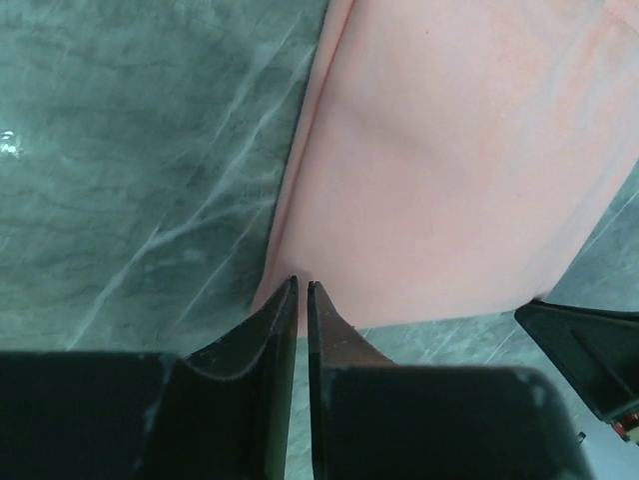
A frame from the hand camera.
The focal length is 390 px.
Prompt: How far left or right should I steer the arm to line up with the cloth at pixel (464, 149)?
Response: 7.0 cm right.

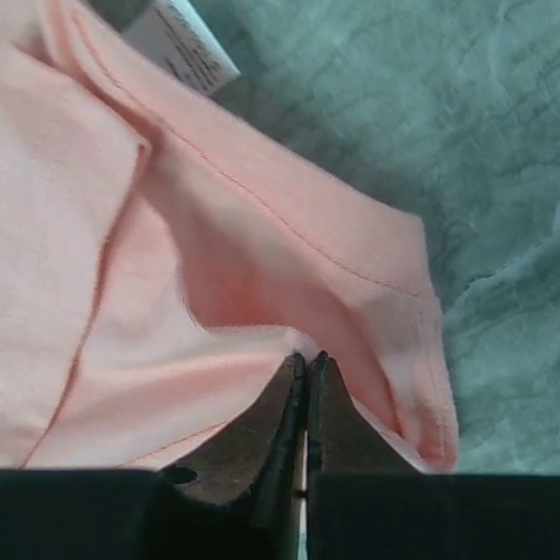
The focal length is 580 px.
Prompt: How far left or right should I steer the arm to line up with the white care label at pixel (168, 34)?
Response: 3.6 cm left.

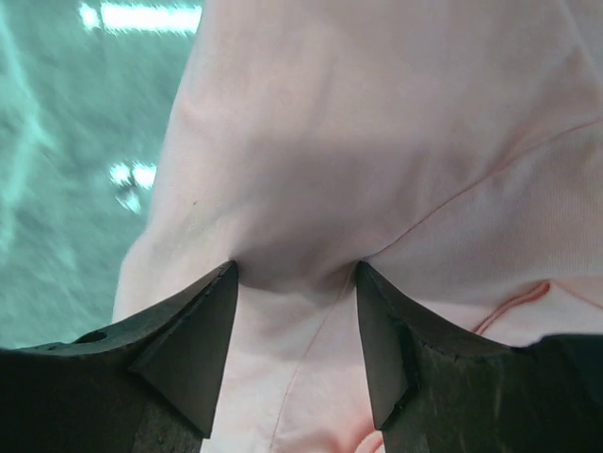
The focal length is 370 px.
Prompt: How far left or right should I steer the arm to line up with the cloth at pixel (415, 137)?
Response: 4.1 cm right.

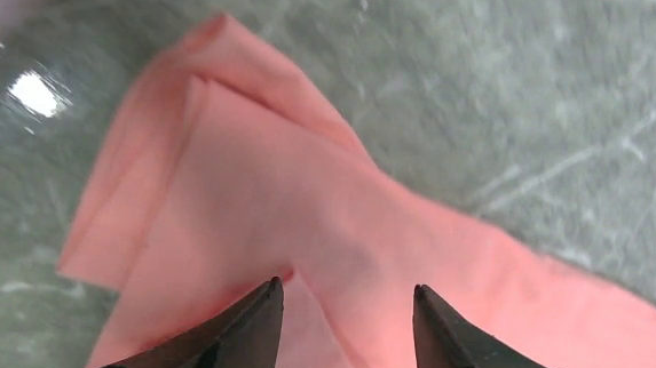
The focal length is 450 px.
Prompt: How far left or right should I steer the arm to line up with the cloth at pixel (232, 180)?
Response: 4.3 cm left.

